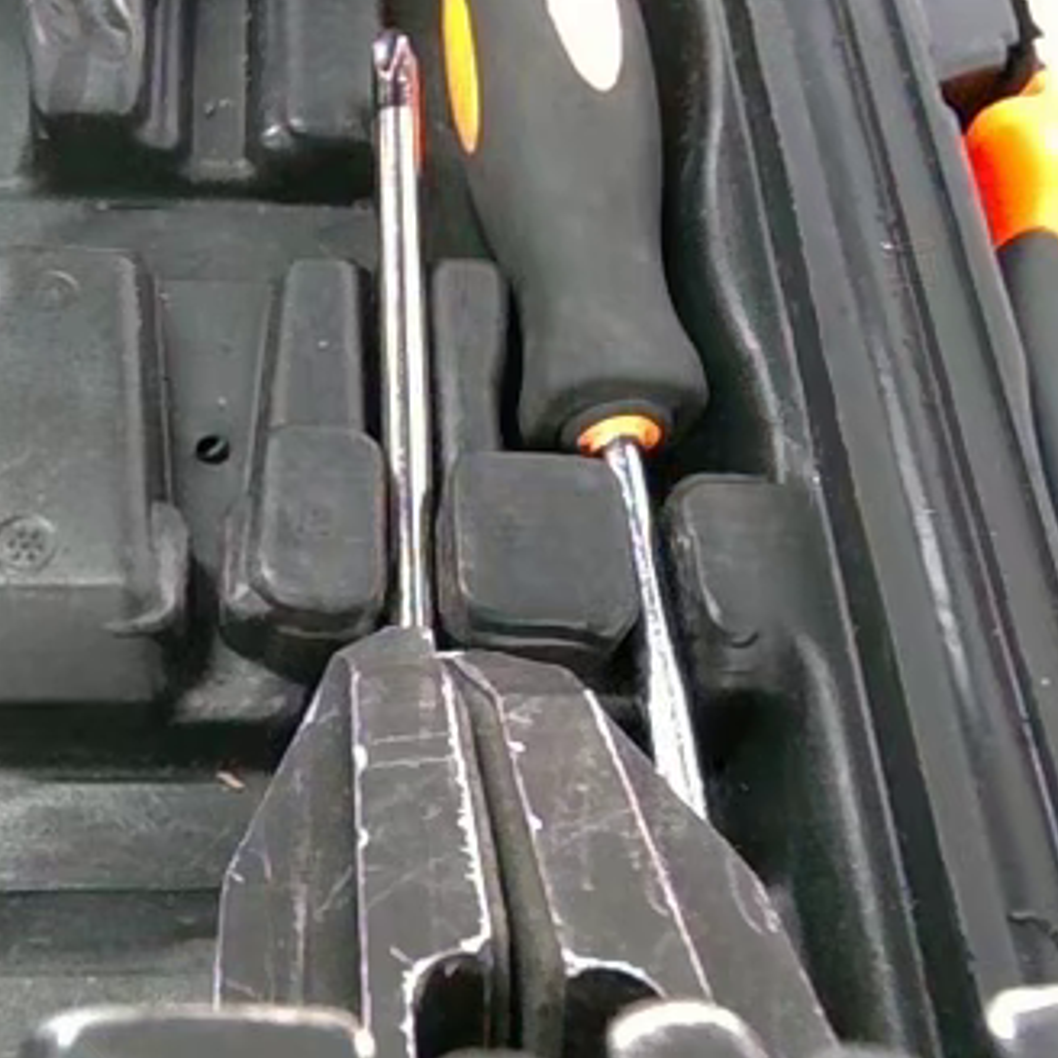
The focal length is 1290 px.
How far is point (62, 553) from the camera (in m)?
0.11
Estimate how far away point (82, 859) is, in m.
0.11
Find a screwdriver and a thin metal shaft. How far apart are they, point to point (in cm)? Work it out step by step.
Screwdriver: pixel (543, 37), depth ≈ 13.9 cm
Thin metal shaft: pixel (408, 379), depth ≈ 12.4 cm
Gap in the image plane ≈ 4.3 cm
Depth gap = 13.9 - 12.4 = 1.5 cm
Distance = √(gap in the image plane² + depth gap²) = √(4.3² + 1.5²) = 4.6 cm
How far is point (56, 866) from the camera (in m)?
0.11
